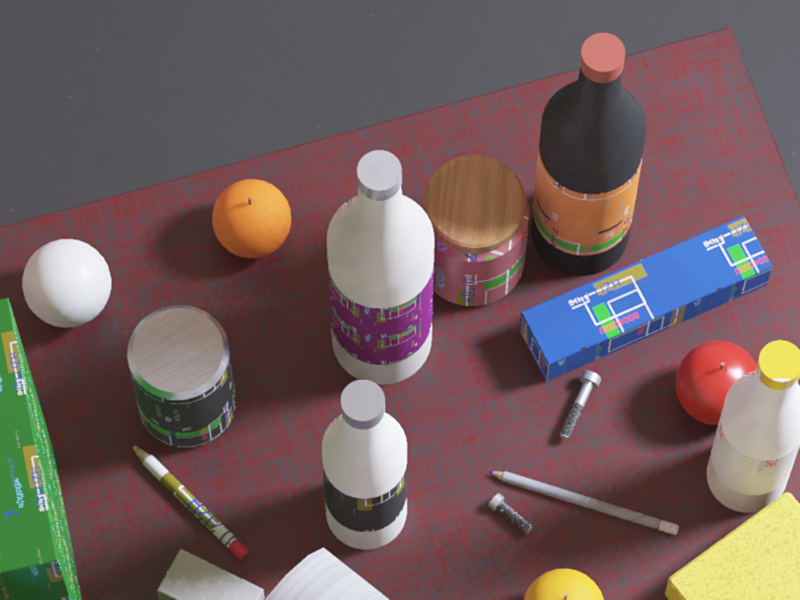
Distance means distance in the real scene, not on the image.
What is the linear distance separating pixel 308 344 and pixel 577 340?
8.13 inches

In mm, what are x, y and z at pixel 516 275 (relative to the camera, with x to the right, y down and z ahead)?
(89, -19, 2392)

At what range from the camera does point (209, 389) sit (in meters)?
2.27

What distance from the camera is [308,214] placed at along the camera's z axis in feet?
8.00

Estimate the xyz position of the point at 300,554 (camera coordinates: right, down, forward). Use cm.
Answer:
(-7.4, 18.9, 233.2)

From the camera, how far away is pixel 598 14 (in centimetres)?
352.5

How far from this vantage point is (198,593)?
2.30m

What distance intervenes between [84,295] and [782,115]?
4.322 feet

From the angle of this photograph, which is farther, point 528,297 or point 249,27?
point 249,27

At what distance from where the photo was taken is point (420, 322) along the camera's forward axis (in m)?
2.31

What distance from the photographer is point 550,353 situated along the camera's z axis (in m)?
2.35

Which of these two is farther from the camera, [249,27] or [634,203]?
[249,27]

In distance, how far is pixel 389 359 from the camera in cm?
233.9

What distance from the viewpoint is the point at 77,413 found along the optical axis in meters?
2.38

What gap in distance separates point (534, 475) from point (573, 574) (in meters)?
0.11

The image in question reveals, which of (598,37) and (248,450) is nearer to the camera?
(598,37)

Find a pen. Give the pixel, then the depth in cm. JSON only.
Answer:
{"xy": [191, 503], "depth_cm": 233.8}

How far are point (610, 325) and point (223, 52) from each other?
1232mm
